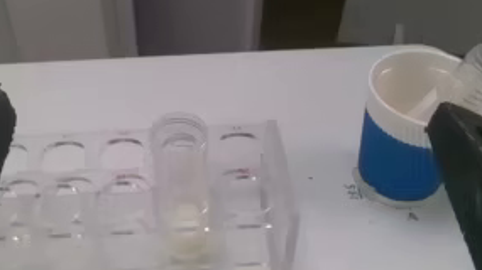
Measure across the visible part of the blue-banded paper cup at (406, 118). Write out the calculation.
Real span ≈ 10.7 cm
Endpoints: (393, 203), (417, 48)
Span in the image = sqrt((417 - 393)^2 + (203 - 48)^2) = 157 px
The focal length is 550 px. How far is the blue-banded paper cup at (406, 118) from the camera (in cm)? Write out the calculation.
Distance = focal length * real span / span in the image = 550 * 10.7 / 157 = 37.5 cm
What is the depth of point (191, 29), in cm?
124.7
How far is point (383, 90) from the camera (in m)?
0.355
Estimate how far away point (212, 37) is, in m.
1.233
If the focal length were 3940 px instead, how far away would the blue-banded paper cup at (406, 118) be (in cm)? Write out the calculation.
Distance = focal length * real span / span in the image = 3940 * 10.7 / 157 = 268.5 cm
